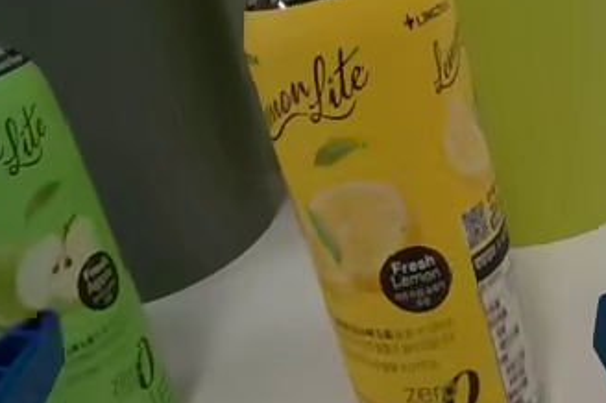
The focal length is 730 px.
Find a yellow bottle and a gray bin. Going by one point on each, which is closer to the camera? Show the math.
Yellow bottle: pixel (359, 67), depth ~ 19.0 cm
Gray bin: pixel (124, 2), depth ~ 36.5 cm
Comparison: 19.0 < 36.5
Answer: yellow bottle
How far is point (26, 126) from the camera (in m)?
0.25
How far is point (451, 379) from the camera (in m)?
0.22
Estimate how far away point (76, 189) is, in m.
0.27
